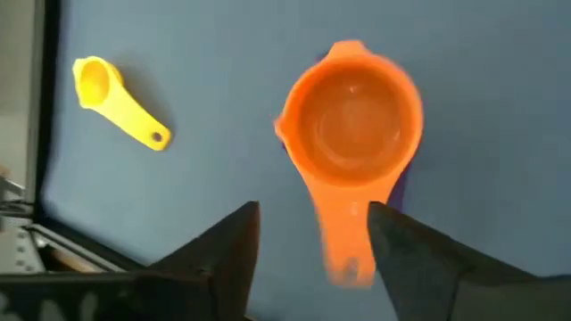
### Could you estimate how far the orange cup at <351, 125> is from the fingertips of the gripper?
A) 0.13 metres
B) 0.06 metres
C) 0.25 metres
A) 0.13 metres

